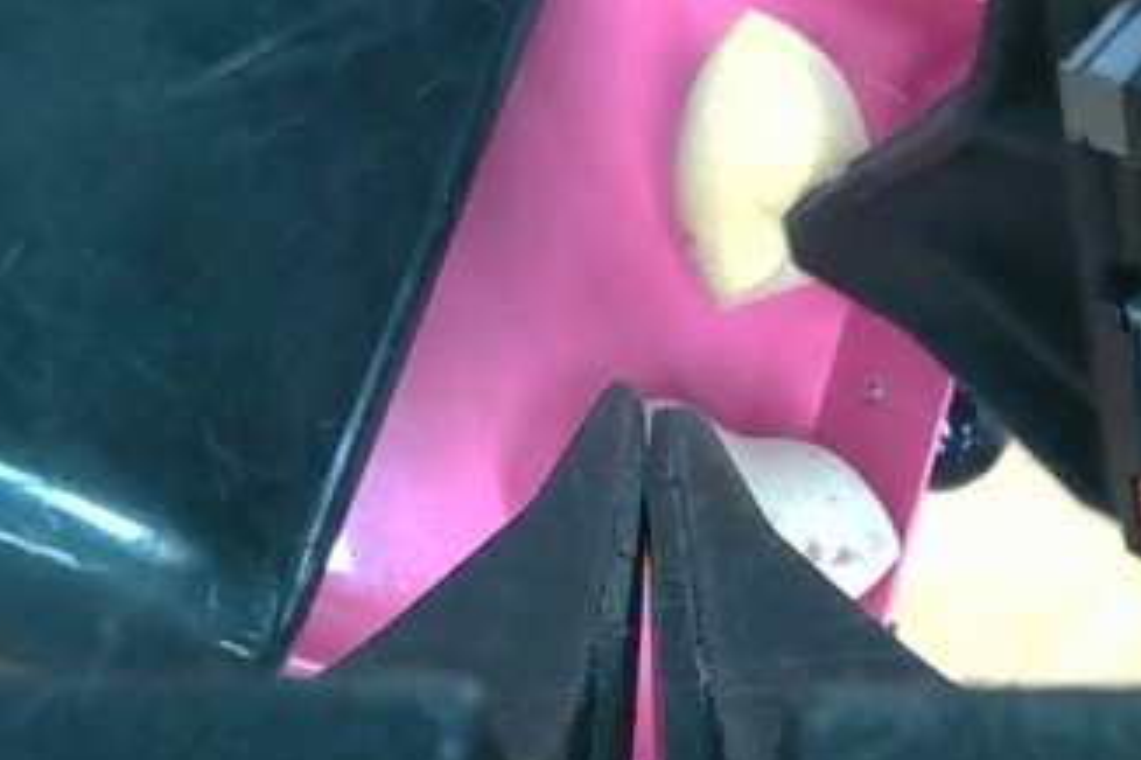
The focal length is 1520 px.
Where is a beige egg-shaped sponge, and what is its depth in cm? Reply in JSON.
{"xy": [768, 117], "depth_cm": 26.8}
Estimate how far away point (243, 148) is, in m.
0.222
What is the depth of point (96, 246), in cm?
21.3
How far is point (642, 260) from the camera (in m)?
0.300
